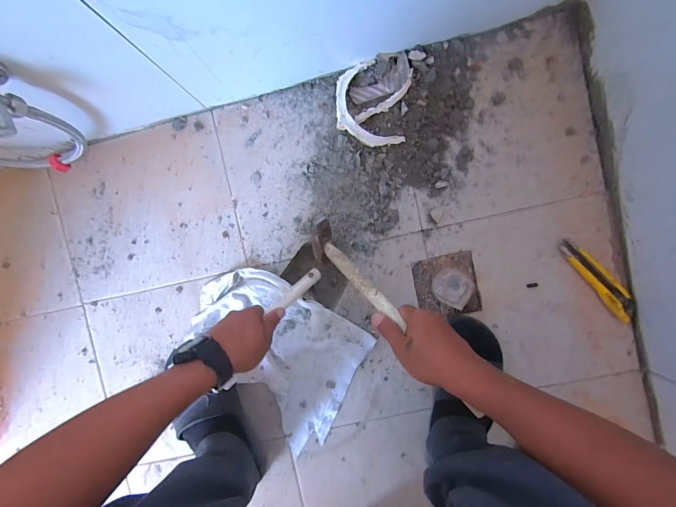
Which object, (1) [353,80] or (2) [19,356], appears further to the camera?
(2) [19,356]

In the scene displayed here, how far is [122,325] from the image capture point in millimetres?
582

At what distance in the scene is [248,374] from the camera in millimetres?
563

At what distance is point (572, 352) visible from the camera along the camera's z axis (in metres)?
0.554

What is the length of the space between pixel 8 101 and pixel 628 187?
81.5 centimetres

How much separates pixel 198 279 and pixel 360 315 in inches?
11.33

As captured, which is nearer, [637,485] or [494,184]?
[637,485]

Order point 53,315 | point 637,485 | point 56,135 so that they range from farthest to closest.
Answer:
1. point 53,315
2. point 56,135
3. point 637,485

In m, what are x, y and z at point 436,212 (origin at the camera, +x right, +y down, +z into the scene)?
(0.163, -0.069, 0.547)

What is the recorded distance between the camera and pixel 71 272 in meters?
0.581

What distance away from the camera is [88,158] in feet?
1.842

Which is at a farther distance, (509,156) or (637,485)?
(509,156)

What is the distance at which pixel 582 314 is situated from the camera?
0.547m

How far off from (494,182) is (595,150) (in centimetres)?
17.2

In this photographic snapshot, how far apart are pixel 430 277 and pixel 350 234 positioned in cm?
15.4

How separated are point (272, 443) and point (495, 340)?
16.50 inches

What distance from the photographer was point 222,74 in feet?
1.530

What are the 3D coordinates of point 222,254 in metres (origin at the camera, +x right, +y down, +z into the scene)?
(-0.197, 0.002, 0.566)

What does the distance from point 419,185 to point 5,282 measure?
2.462ft

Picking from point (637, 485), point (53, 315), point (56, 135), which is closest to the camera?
point (637, 485)

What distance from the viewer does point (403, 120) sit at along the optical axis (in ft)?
1.730

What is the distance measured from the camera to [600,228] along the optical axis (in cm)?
55.0

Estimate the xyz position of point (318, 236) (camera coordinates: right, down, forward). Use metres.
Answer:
(-0.028, -0.025, 0.476)
